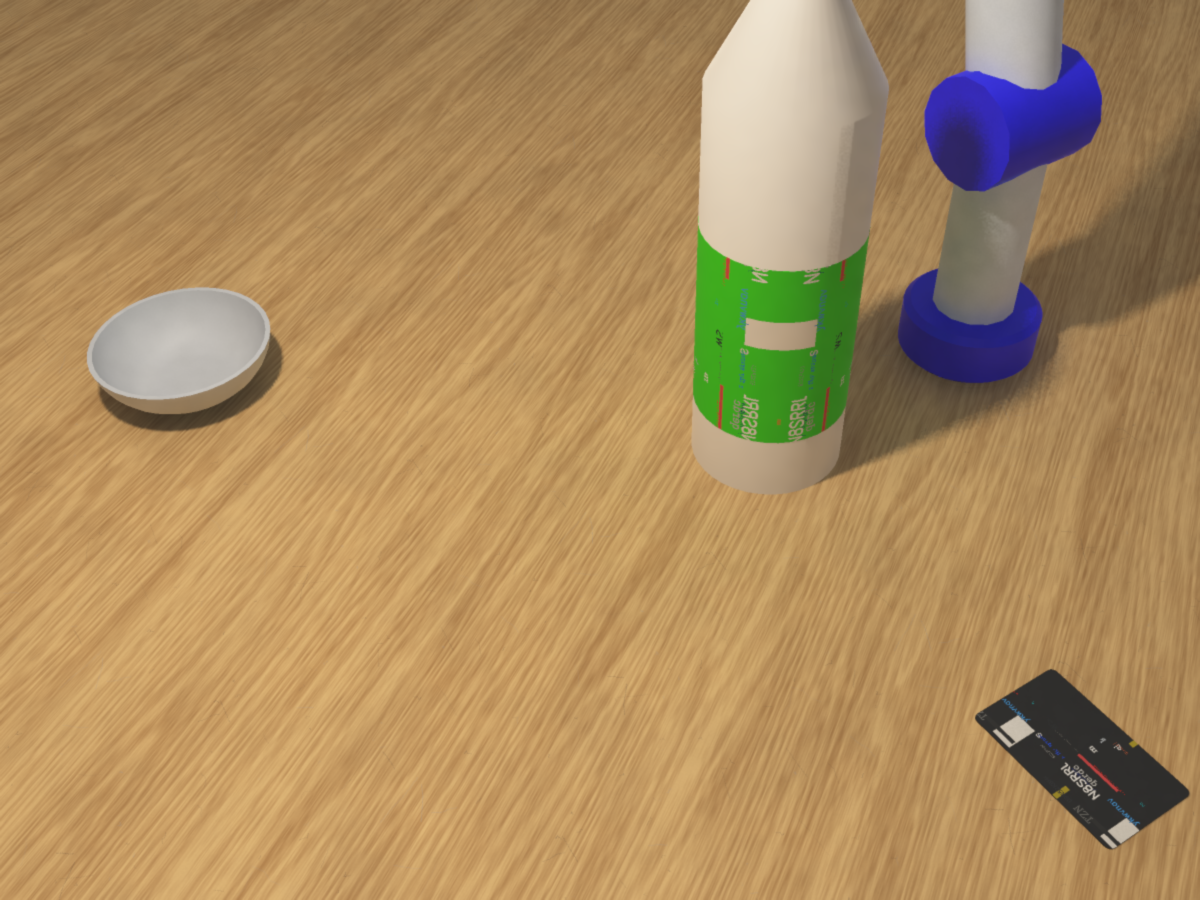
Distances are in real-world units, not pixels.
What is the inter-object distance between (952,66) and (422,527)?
0.664 metres

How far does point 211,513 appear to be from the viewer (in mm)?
754

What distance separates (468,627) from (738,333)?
208mm

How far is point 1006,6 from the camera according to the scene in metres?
0.684

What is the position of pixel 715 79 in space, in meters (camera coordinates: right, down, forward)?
(0.054, -0.173, 0.616)

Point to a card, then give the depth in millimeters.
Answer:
[1082, 758], 620 millimeters

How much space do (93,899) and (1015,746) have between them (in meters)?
0.426

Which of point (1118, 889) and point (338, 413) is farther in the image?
point (338, 413)

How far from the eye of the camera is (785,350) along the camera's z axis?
0.682 m

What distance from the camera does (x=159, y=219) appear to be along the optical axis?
979mm

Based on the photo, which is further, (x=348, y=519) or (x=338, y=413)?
(x=338, y=413)

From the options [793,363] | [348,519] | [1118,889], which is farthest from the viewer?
[348,519]

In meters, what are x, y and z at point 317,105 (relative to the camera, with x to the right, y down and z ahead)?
(-0.235, -0.287, 1.100)

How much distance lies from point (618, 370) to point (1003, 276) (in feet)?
0.788

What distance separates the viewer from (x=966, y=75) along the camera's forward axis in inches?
27.92

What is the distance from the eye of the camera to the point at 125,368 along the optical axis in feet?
2.736

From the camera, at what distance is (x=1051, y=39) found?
696 millimetres

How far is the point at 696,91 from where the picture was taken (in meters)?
1.101
